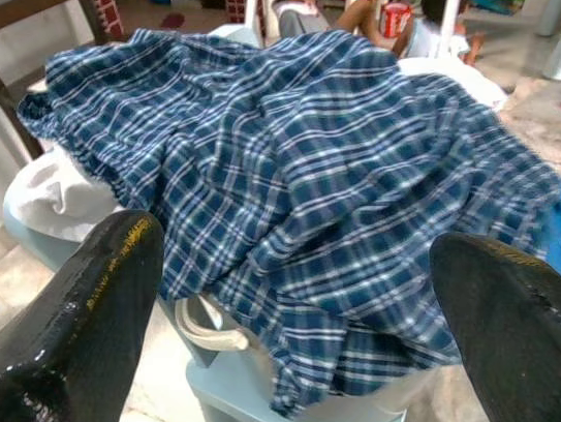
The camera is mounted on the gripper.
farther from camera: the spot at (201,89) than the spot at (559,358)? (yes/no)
Yes

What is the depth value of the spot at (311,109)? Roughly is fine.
10 inches

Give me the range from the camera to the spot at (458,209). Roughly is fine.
9 inches

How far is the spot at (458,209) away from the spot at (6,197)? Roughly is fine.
13 inches

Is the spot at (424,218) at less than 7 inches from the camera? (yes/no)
No

